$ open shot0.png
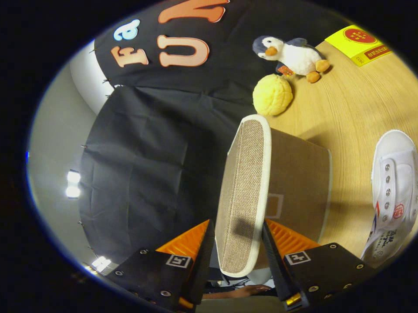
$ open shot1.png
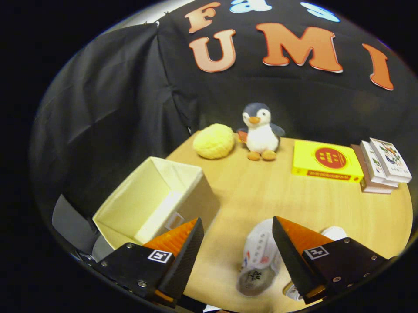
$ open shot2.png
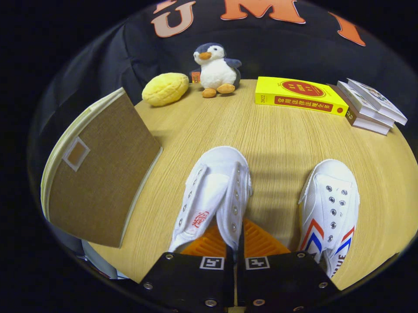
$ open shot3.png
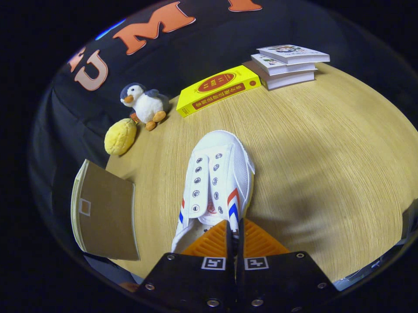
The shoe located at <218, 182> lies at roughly 5.9 inches from the camera.
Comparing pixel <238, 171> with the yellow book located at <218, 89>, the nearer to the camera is pixel <238, 171>.
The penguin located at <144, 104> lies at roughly 17.6 inches from the camera.
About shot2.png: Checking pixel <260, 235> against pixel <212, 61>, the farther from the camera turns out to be pixel <212, 61>.
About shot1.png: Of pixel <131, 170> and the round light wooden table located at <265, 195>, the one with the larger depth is pixel <131, 170>.
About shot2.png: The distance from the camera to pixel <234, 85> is 15.7 inches.
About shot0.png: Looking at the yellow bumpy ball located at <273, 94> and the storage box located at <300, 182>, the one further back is the yellow bumpy ball.
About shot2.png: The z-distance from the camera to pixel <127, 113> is 7.7 inches.
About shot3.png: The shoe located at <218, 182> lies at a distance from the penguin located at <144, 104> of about 17.9 inches.
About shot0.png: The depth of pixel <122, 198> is 34.1 inches.
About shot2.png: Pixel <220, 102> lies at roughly 14.9 inches from the camera.
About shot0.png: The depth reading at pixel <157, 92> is 40.0 inches.
